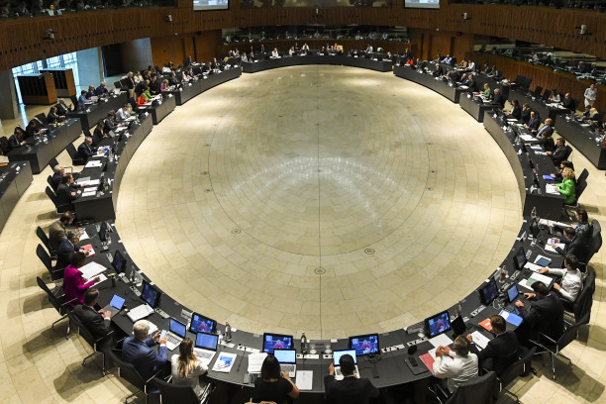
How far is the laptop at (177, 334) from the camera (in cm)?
572.3
